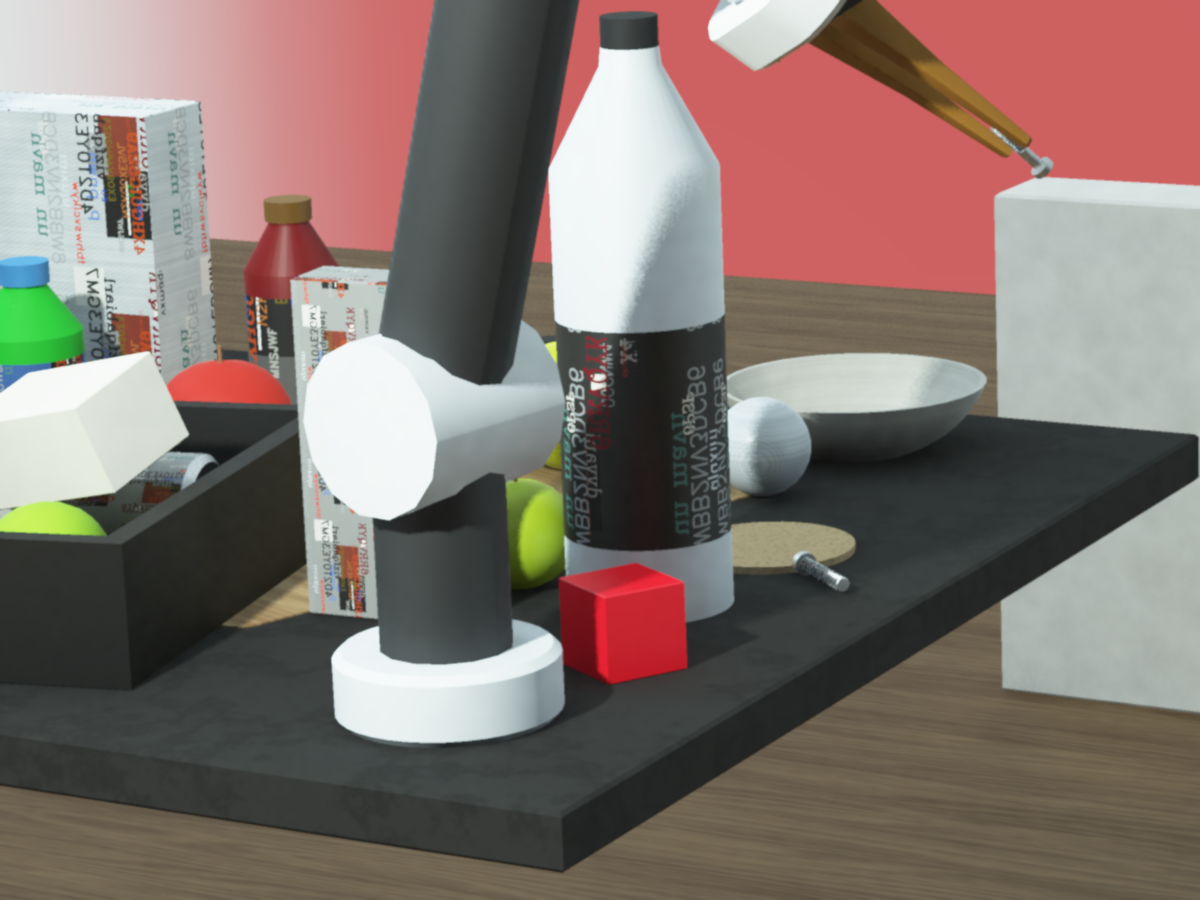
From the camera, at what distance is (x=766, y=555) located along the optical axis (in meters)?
2.236

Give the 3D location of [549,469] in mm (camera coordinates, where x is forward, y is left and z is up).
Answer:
(2456, 30, -12)

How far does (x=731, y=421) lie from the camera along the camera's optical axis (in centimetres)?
235.4

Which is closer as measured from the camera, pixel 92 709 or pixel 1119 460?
pixel 92 709

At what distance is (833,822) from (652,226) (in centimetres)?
242.7

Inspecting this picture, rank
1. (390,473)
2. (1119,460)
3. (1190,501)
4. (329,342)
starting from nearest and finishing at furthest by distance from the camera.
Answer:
(390,473) < (329,342) < (1119,460) < (1190,501)

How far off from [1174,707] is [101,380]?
2797 mm

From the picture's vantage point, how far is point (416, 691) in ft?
6.331

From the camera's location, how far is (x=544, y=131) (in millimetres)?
1876

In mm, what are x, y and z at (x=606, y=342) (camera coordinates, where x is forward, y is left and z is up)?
(2094, -3, 55)

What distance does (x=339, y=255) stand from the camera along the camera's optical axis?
25.278 feet

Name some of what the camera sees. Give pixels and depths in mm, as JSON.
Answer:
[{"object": "bolt", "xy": [1029, 156], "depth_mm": 1703}, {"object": "bottle", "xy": [642, 327], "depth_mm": 2088}]

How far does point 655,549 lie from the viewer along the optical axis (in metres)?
2.116

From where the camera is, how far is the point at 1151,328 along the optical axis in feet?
15.341

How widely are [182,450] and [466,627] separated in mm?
427

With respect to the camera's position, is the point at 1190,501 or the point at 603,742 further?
the point at 1190,501

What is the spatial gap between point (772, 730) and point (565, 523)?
194 mm

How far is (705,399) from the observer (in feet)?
6.927
